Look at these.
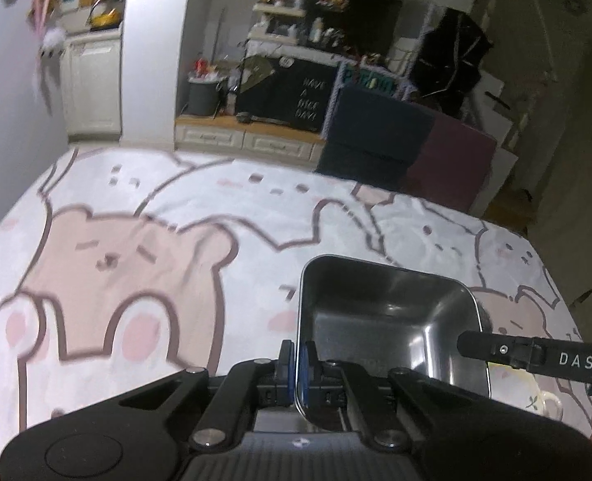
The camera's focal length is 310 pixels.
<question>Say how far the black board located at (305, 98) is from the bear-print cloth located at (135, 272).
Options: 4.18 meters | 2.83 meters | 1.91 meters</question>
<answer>1.91 meters</answer>
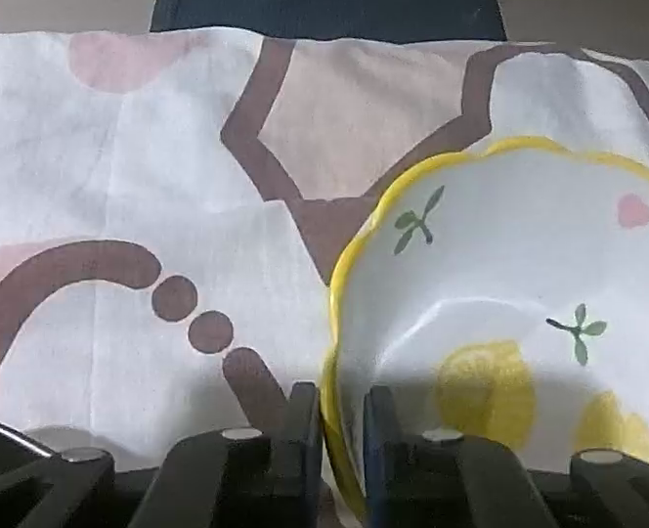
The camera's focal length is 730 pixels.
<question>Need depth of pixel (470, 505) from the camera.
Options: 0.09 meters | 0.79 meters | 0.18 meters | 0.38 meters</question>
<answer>0.09 meters</answer>
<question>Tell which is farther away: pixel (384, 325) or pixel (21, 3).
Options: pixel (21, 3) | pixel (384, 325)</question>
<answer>pixel (21, 3)</answer>
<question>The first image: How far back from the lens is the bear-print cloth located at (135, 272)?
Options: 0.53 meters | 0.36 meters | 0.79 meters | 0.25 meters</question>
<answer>0.36 meters</answer>
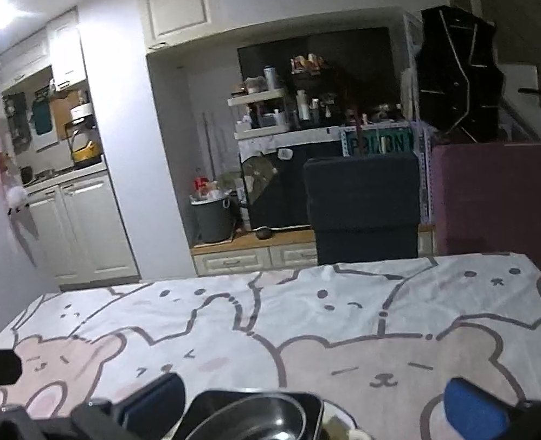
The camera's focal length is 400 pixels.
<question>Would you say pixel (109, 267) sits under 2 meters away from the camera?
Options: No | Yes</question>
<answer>No</answer>
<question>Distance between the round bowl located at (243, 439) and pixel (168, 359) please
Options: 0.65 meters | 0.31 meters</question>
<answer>0.31 meters</answer>
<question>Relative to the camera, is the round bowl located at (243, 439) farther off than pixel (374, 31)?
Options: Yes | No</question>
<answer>No</answer>
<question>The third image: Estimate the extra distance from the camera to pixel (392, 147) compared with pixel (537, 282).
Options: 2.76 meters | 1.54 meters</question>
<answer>1.54 meters</answer>
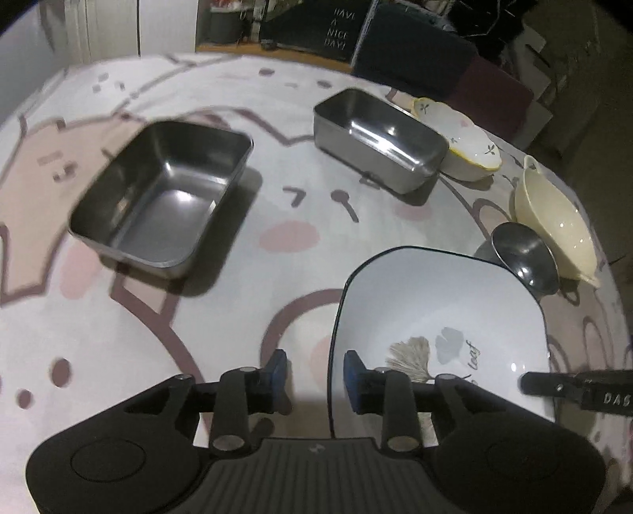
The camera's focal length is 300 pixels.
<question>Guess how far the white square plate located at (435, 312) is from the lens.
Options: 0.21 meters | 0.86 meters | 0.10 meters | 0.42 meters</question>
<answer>0.21 meters</answer>
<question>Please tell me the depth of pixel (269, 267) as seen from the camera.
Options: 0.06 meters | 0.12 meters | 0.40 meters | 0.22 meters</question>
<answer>0.22 meters</answer>
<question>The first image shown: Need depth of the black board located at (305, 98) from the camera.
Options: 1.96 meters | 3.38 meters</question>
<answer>1.96 meters</answer>
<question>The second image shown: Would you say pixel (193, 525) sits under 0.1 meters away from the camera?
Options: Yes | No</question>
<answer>Yes</answer>
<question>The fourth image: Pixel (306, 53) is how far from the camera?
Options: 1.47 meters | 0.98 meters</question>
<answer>1.47 meters</answer>
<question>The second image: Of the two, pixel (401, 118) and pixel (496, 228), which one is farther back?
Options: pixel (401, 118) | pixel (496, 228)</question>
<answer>pixel (401, 118)</answer>
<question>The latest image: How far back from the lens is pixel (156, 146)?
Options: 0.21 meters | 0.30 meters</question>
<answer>0.21 meters</answer>
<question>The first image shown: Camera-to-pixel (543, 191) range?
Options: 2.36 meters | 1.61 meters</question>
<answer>2.36 meters</answer>
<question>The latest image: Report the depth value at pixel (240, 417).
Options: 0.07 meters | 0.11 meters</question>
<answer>0.07 meters</answer>
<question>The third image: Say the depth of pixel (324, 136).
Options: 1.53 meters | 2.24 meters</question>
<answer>2.24 meters</answer>
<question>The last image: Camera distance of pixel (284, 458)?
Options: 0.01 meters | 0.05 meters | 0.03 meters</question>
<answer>0.05 meters</answer>
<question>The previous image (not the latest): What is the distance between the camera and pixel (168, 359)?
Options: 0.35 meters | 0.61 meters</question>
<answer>0.61 meters</answer>
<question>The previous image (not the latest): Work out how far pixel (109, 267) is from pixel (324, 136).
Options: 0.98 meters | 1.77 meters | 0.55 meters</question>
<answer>1.77 meters</answer>
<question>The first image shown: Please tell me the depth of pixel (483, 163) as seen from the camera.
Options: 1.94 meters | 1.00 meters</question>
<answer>1.94 meters</answer>
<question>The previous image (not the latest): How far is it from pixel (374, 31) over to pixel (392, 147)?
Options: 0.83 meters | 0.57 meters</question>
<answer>0.83 meters</answer>
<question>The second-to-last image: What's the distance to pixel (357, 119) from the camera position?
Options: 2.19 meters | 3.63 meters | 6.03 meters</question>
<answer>2.19 meters</answer>
